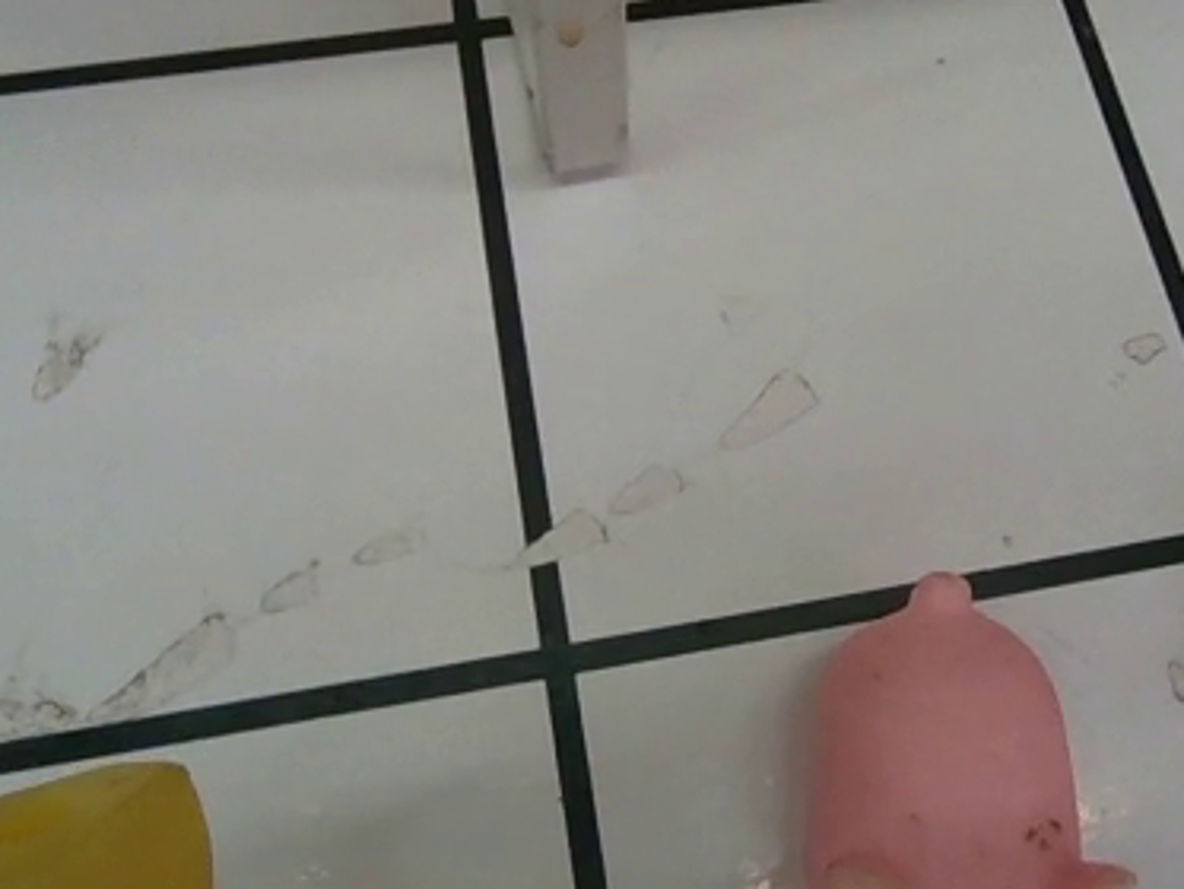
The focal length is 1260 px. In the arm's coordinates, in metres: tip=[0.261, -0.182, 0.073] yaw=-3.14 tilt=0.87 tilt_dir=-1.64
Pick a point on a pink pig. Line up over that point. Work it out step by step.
Pink pig: at (950, 881)
Spot straight below the gripper: (665, 864)
Offset right in the image: about 0.029 m
Offset up in the image: about -0.003 m
Image right, in the arm's axes = (cos(yaw), sin(yaw)) = (cos(-3.14), sin(-3.14)) = (-1.000, -0.002)
Image up, in the arm's axes = (-sin(yaw), cos(yaw)) = (0.002, -1.000)
Move = offset right * image right + offset up * image up = 0.029 * (-1.000, -0.002) + (-0.003) * (0.002, -1.000) = (-0.029, 0.003) m
New position = tip + move = (0.261, -0.182) + (-0.029, 0.003) = (0.232, -0.179) m
Distance to move = sqrt((-0.029)^2 + 0.003^2) = 0.029 m
Lined up before the move (within 0.02 m)? 0.029 >= 0.02, so no
